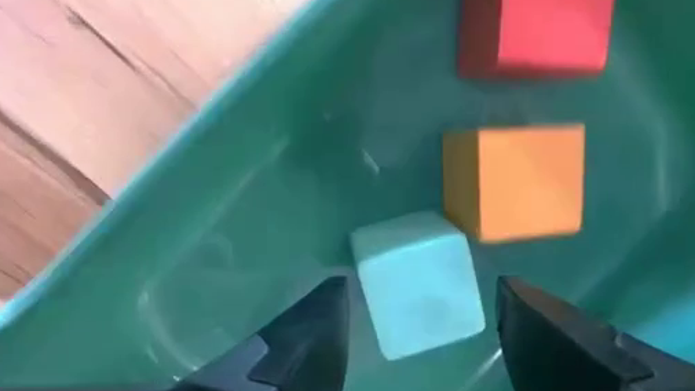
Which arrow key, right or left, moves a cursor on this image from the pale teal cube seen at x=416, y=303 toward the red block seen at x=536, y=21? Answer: right
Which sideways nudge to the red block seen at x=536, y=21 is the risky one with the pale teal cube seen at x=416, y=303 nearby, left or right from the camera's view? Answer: left
